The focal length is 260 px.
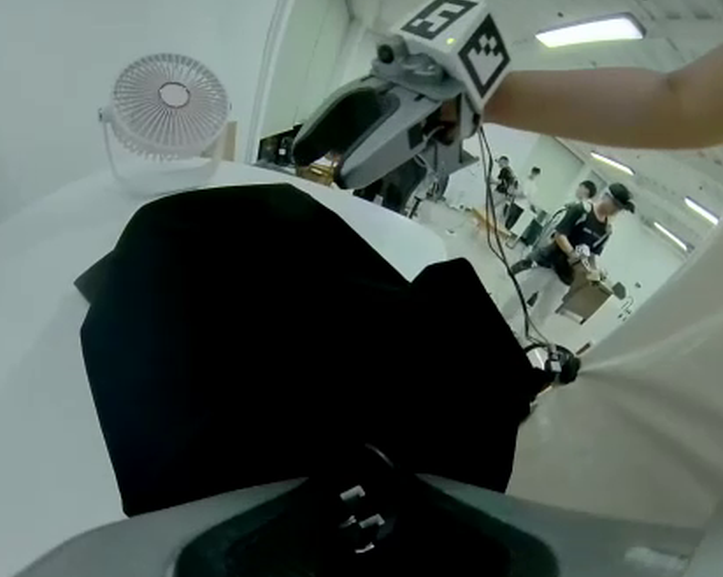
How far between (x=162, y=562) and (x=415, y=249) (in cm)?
39.5

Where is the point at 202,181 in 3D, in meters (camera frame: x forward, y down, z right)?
(0.360, -0.166, -0.230)

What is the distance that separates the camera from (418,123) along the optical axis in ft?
0.643

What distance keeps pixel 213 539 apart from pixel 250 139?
1730mm

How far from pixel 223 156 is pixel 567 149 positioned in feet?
18.394

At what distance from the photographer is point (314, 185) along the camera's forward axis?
1.596 ft

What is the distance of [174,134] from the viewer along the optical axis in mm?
271

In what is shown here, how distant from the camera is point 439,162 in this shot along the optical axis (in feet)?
0.873

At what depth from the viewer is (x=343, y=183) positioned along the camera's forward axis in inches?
8.05

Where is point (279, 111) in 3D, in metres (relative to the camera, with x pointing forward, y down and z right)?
(2.495, -1.819, -0.805)

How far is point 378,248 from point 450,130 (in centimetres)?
17.1

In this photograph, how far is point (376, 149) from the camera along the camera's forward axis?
0.194 meters

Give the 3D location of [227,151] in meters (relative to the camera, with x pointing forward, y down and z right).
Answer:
(1.166, -0.669, -0.623)

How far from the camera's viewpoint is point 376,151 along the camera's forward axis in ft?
0.640

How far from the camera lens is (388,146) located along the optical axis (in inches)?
7.71

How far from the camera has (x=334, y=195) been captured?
46.7 centimetres
